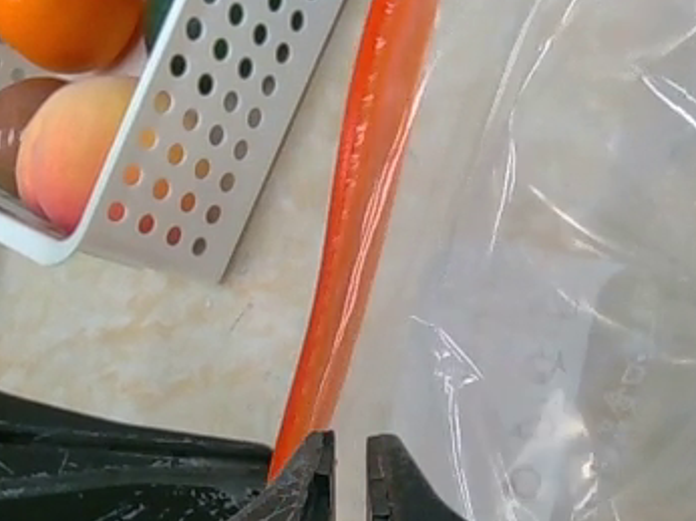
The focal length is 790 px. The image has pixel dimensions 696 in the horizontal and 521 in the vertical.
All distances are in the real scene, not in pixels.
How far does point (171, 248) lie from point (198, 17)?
0.295 feet

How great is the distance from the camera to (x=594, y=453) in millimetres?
247

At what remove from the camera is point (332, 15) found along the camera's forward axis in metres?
0.360

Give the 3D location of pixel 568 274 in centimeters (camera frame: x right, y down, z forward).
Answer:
(7.6, 0.5, 27.0)

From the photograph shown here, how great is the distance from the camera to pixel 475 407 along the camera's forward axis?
274 mm

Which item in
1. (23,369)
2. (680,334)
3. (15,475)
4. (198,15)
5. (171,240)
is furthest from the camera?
(23,369)

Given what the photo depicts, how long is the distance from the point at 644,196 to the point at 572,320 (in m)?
0.048

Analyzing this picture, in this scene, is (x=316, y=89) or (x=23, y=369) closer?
(x=316, y=89)

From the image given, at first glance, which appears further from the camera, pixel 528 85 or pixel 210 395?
pixel 210 395

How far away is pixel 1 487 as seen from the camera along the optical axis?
154mm

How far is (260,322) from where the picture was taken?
341 mm

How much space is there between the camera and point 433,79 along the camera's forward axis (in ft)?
1.074

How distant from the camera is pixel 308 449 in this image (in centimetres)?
13.4

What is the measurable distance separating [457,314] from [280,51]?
0.138m

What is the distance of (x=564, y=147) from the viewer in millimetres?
286

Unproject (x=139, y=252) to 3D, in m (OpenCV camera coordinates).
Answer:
(-0.082, -0.003, 0.315)

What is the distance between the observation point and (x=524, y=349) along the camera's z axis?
27.1cm

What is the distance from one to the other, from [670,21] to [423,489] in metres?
0.226

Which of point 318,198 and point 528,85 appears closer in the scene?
point 528,85

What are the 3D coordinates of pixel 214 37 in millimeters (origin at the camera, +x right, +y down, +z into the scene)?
(-51, -84, 311)

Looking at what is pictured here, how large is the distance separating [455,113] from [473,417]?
0.395 feet

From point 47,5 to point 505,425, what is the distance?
0.294 metres

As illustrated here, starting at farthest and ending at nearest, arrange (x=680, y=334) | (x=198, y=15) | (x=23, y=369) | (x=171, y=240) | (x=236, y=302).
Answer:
(x=23, y=369) > (x=236, y=302) > (x=171, y=240) > (x=198, y=15) > (x=680, y=334)
